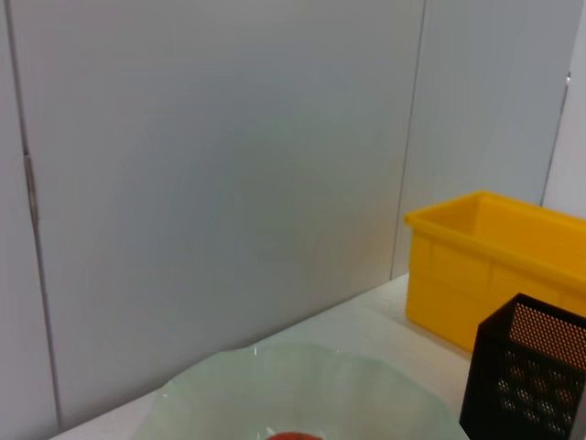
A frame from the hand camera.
[request] Depth reading at the spot at (386, 192)? Reply in plain English.
[reply] About 62.8 cm from the camera.
[request] Where in the image can you see a pale grey panelled wall?
[reply] (220, 183)
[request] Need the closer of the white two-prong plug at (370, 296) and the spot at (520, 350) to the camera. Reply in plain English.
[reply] There isn't a white two-prong plug in this view.
